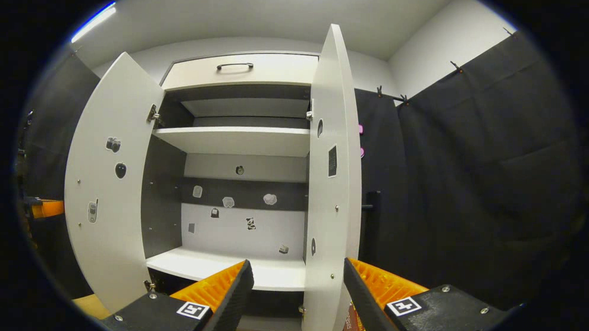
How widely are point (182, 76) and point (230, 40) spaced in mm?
2024

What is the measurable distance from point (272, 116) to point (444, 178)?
0.982 m

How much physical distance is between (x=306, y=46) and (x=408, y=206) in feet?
7.724

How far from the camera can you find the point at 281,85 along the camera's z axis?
0.533 m

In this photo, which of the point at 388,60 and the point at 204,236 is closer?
the point at 204,236

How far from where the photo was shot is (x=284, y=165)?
78.5cm

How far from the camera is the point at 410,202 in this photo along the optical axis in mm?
1042

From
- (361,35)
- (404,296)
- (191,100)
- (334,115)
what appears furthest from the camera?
(361,35)

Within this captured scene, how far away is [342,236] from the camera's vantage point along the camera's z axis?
0.188 meters

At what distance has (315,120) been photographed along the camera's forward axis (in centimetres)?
43.4

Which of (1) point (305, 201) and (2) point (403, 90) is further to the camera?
(2) point (403, 90)

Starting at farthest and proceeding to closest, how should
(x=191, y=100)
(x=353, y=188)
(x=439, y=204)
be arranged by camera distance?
(x=439, y=204), (x=191, y=100), (x=353, y=188)

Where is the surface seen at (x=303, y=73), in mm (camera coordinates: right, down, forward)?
(27, -330, 536)

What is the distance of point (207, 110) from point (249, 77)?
0.280 meters

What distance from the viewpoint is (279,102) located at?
2.130 feet

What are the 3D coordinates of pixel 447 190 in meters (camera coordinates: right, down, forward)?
(0.835, 0.141, 0.785)

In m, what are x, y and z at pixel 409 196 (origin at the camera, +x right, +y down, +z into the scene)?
(0.751, 0.224, 1.066)

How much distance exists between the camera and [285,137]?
1.804 feet

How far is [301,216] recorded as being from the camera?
74.3 centimetres

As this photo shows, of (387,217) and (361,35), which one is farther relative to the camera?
(361,35)

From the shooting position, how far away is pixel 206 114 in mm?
721

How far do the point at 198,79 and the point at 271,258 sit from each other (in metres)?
0.754

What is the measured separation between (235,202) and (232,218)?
0.077 metres
